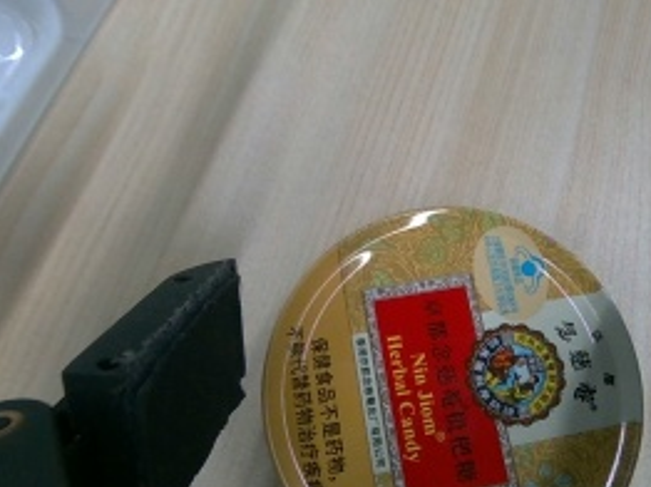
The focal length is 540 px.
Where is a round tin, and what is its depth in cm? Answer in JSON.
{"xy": [453, 391], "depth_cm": 9.9}
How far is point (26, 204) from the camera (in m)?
0.130
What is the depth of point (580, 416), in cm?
9.8
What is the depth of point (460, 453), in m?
0.095
